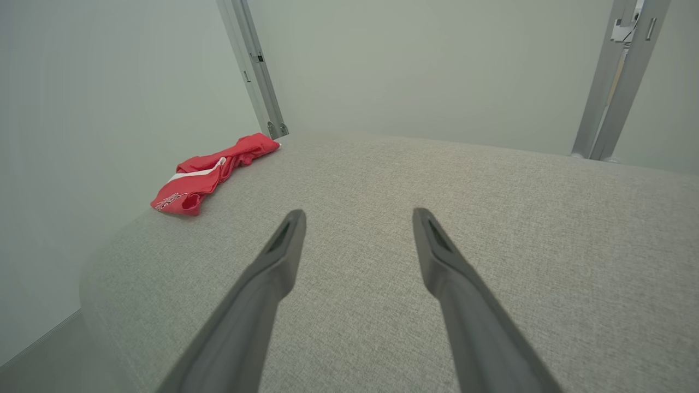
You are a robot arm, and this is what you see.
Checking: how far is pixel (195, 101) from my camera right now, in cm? 79 centimetres.
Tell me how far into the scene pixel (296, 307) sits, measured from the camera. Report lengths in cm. 23 centimetres.
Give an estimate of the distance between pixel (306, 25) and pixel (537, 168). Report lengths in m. 0.77 metres.
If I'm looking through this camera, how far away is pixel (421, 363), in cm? 18 centimetres.
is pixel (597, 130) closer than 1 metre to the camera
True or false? True.
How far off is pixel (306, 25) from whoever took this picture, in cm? 81 centimetres.
